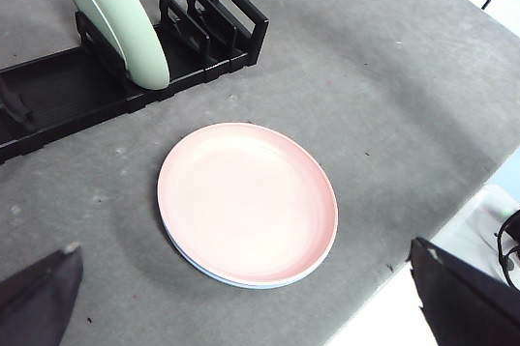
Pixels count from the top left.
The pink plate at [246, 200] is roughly 20.1 cm across.
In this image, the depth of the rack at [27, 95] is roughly 52.5 cm.
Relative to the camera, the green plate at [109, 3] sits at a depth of 41.2 cm.
